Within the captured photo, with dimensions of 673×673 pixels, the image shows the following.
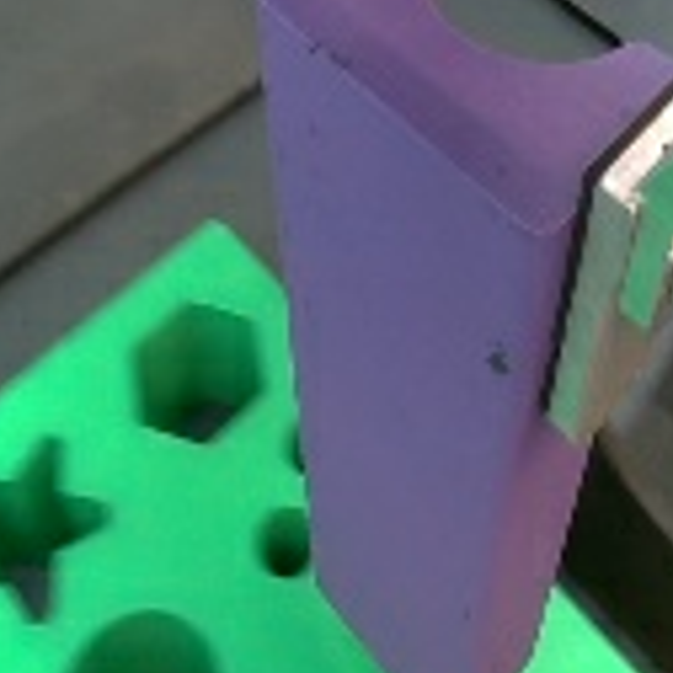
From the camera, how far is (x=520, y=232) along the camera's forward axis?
10.8 cm

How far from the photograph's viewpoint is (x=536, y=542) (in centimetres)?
16.7

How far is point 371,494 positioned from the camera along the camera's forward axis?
0.181 metres

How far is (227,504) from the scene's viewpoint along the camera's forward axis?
0.286 m

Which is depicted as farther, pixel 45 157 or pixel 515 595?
pixel 45 157

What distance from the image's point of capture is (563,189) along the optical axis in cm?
10.9

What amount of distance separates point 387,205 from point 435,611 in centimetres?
8.2

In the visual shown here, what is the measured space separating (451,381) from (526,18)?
40.8cm

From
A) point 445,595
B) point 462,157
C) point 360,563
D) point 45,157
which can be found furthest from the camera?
point 45,157

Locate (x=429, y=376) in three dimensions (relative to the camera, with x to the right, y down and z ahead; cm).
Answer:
(1.6, 0.5, 14.1)

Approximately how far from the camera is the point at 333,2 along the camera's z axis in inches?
5.17

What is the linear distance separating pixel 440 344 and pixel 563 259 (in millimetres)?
28

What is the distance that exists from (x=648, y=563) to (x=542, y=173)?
0.207m

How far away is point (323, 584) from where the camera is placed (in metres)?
0.236

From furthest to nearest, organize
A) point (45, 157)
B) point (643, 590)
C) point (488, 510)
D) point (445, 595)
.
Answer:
point (45, 157) > point (643, 590) > point (445, 595) > point (488, 510)

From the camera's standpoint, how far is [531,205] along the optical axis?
108 mm

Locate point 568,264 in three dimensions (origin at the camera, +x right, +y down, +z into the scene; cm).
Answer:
(3.2, -0.7, 11.3)

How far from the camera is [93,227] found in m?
0.419

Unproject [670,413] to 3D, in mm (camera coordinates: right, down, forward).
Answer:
(145, 25, 353)

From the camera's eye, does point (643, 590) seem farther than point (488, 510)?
Yes

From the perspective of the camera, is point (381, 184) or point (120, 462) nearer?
point (381, 184)

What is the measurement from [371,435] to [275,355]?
0.151 metres
